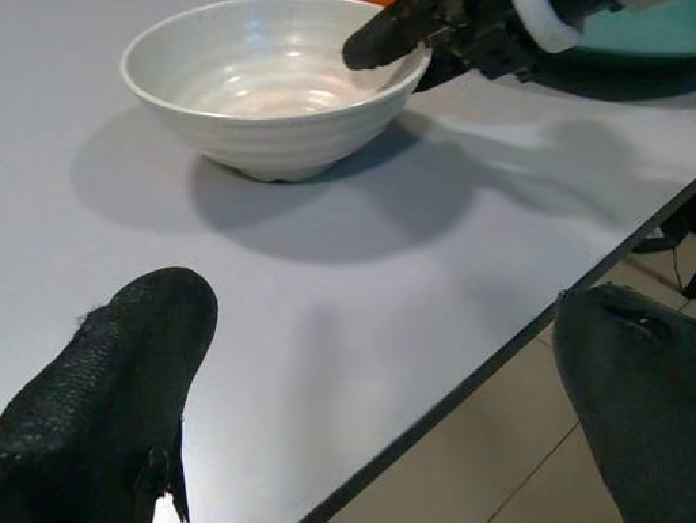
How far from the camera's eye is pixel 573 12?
231mm

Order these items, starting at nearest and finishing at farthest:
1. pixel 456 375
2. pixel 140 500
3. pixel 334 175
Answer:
pixel 140 500 → pixel 456 375 → pixel 334 175

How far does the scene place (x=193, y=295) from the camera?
88 mm

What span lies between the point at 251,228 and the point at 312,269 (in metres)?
0.04

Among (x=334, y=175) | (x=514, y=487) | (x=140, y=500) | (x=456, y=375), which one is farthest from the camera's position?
(x=514, y=487)

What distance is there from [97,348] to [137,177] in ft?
0.80

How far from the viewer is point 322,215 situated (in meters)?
0.27

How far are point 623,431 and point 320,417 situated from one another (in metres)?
0.13

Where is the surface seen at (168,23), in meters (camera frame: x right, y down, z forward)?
(-0.101, -0.133, 0.306)

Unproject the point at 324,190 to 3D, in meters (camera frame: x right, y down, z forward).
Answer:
(-0.012, -0.036, 0.286)

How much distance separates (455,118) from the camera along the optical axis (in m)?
0.34

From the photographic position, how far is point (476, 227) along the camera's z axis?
0.27 meters

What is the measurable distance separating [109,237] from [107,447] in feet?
0.72

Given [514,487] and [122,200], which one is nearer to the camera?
[122,200]

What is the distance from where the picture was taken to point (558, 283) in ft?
0.81

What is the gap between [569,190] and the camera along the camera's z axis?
29.2 cm

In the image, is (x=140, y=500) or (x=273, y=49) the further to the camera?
(x=273, y=49)

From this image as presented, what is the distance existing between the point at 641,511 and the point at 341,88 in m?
0.30

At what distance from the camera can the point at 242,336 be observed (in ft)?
0.72

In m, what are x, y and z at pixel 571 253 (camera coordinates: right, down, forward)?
(0.105, -0.004, 0.261)

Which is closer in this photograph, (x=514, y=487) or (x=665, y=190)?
(x=665, y=190)

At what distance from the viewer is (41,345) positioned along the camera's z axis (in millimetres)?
216

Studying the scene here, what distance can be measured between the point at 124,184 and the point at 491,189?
193mm
